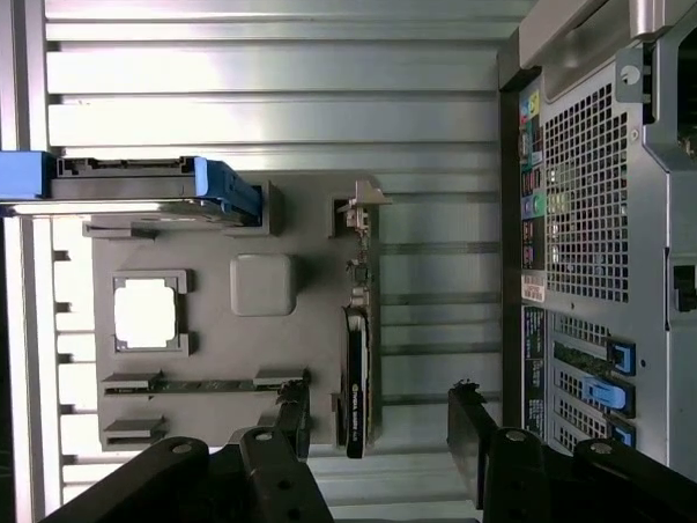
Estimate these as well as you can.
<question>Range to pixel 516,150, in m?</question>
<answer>0.337</answer>
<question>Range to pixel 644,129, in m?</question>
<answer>0.203</answer>
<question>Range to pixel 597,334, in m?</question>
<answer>0.247</answer>
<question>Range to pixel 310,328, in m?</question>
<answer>0.350</answer>
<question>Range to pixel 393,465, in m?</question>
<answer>0.358</answer>
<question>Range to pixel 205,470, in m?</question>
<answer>0.099</answer>
